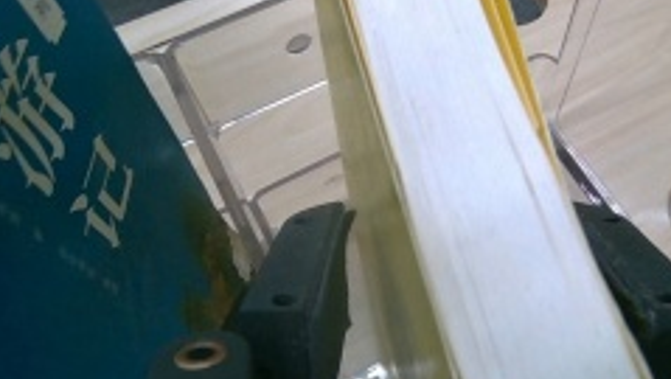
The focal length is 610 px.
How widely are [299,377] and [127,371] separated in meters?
0.094

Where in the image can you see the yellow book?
(473,225)

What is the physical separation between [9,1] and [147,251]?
0.256 feet

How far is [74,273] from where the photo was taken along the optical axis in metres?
0.137

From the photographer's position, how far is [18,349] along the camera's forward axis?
11.4 cm

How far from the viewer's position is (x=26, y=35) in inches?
4.85

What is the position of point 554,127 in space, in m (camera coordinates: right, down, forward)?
(0.119, -0.033, 0.321)

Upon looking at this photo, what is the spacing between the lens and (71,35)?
0.138 metres

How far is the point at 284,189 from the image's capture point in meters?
0.315

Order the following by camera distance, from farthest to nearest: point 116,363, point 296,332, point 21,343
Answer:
point 116,363
point 21,343
point 296,332

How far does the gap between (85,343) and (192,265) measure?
0.241 ft

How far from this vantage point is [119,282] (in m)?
0.156

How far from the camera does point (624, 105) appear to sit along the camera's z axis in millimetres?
324

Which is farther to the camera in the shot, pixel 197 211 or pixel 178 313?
pixel 197 211

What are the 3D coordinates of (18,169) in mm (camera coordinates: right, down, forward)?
(-59, -4, 120)

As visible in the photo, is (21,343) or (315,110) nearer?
(21,343)

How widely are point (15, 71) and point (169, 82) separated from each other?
0.201 feet

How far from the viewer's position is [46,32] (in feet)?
0.423
